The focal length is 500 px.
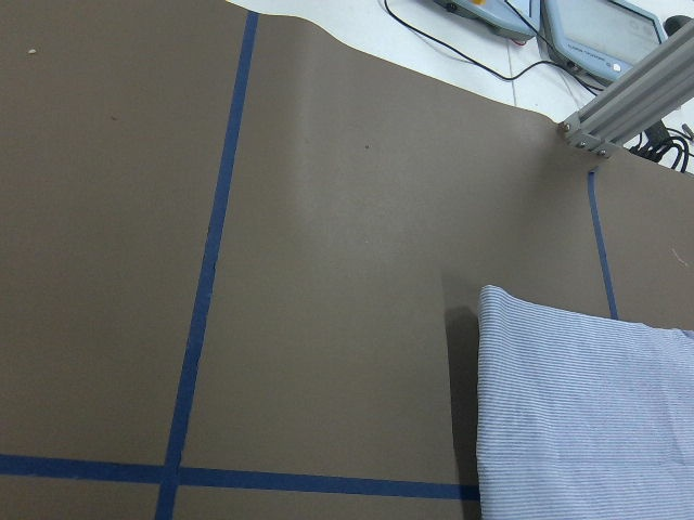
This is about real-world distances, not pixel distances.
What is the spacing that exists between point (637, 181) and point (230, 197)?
501mm

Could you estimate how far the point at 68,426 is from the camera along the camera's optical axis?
0.290 m

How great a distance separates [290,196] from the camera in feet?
1.342

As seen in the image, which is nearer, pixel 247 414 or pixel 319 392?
pixel 247 414

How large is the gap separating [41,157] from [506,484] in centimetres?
40.3

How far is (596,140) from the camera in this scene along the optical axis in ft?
1.865

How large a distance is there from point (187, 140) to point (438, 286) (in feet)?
0.780

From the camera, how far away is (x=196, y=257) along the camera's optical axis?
1.176ft

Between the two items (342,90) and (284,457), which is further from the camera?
(342,90)

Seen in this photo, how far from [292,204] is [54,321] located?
18.7cm

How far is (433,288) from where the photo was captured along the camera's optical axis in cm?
43.1

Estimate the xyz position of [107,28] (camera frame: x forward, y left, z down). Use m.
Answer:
(0.401, 0.191, -0.187)

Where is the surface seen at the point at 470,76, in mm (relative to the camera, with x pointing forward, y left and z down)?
(737, -179, -273)

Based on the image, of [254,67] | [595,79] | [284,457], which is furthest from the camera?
[595,79]

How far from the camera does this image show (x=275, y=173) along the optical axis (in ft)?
1.352

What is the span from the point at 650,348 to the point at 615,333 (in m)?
0.044

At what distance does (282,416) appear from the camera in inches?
13.38

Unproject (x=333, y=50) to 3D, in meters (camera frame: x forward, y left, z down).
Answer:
(0.491, 0.014, -0.207)

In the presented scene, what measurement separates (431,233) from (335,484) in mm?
226

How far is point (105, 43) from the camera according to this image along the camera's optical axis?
1.297 ft

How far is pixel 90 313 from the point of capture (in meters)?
0.317

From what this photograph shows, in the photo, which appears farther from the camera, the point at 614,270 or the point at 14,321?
the point at 614,270

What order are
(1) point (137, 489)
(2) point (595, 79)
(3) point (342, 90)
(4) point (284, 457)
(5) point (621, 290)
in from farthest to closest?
(2) point (595, 79)
(5) point (621, 290)
(3) point (342, 90)
(4) point (284, 457)
(1) point (137, 489)
